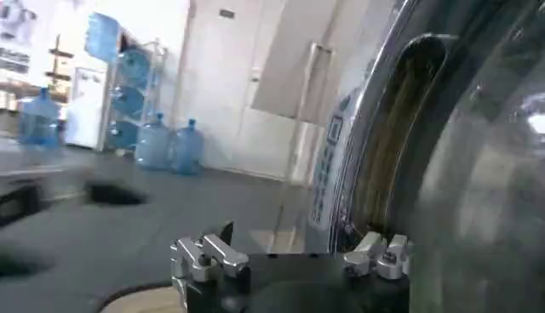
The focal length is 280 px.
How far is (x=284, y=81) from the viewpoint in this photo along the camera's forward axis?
135.4 cm

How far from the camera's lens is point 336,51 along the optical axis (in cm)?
137.4

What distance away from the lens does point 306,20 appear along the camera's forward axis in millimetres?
1278

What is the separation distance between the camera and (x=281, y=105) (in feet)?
4.579

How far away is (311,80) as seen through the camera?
1.384m
